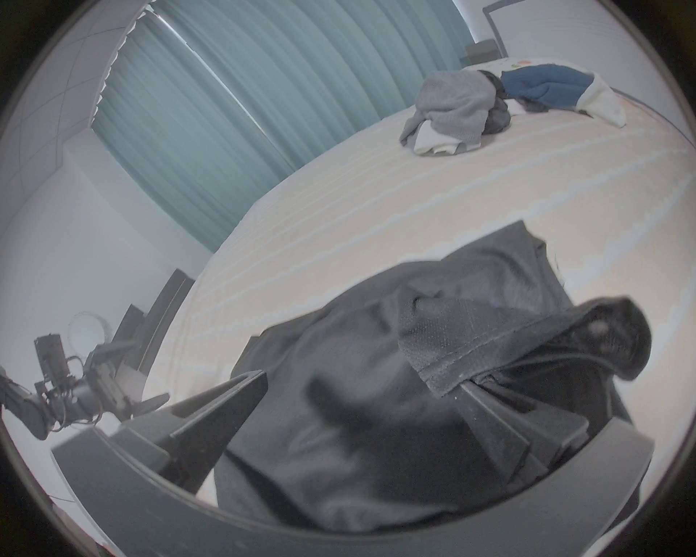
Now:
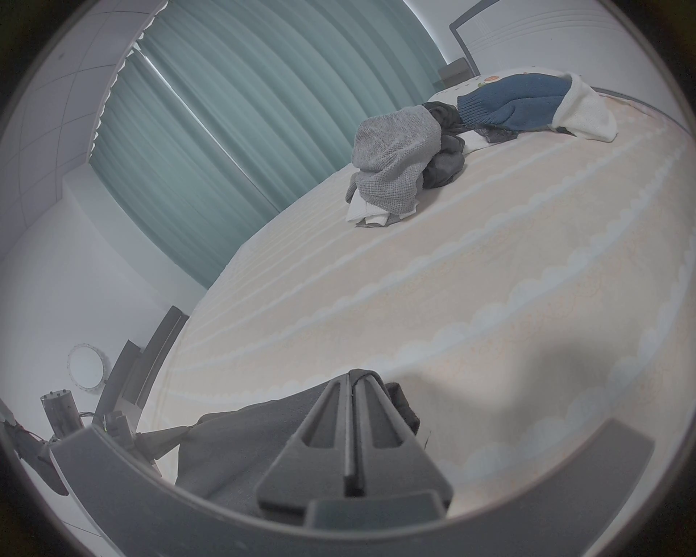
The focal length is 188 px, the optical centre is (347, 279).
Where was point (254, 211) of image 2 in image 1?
[269, 169]
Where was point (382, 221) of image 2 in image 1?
[451, 150]
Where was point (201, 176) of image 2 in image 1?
[214, 133]
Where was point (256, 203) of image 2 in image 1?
[272, 162]
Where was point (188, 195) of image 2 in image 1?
[199, 153]
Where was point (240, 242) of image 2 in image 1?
[251, 202]
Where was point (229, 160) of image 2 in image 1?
[246, 117]
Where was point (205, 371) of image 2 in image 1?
[250, 296]
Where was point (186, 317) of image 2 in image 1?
[192, 278]
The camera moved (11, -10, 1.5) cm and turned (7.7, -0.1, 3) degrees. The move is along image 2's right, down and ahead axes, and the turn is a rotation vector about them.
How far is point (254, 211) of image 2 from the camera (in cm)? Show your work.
Same point in image 1: (269, 169)
Lens distortion: too large to triangulate
Depth ≈ 150.1 cm
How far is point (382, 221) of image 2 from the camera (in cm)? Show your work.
Same point in image 1: (451, 150)
Lens distortion: too large to triangulate
Depth ≈ 24.7 cm
